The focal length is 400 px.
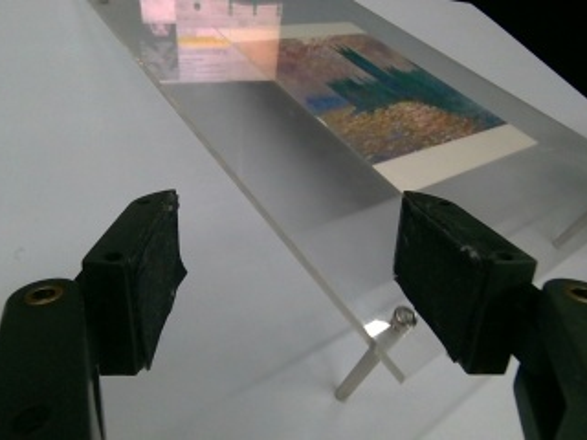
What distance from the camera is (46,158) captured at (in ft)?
0.645

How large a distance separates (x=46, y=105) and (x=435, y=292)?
0.227m

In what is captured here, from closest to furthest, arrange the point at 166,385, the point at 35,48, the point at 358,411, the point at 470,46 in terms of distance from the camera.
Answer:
the point at 166,385 < the point at 358,411 < the point at 35,48 < the point at 470,46

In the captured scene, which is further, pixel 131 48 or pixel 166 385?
pixel 131 48

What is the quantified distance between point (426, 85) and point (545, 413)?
0.850ft

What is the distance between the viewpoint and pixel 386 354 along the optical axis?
0.439ft

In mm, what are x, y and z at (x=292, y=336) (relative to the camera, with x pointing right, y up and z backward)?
(-1, -55, -190)

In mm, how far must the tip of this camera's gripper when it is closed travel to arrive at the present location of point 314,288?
100

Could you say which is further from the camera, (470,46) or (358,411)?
(470,46)

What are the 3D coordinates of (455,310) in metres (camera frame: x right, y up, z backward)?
(0.033, -0.018, -0.084)

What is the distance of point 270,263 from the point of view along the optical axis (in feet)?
0.685

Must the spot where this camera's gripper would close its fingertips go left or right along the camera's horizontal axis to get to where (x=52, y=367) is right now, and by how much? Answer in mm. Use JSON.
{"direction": "left", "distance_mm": 34}

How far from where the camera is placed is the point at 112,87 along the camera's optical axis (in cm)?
24.0

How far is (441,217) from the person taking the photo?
92 millimetres

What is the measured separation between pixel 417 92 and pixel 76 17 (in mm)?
241

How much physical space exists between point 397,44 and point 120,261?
1.067 feet

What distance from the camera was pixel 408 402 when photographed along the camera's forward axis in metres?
0.192

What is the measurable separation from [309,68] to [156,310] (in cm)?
22.5

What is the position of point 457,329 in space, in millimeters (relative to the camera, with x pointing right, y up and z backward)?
(33, -22, -83)

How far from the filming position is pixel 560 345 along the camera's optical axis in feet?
0.213

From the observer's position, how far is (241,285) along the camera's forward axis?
7.70 inches

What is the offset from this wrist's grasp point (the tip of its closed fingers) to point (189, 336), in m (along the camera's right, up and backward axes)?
(-0.046, -0.044, -0.058)

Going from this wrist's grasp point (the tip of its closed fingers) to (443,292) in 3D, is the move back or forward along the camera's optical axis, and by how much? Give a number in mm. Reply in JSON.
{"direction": "back", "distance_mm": 26}

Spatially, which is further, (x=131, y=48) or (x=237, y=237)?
(x=131, y=48)

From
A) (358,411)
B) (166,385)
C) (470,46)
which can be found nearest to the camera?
(166,385)

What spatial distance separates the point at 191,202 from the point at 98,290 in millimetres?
148

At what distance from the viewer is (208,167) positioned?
231mm
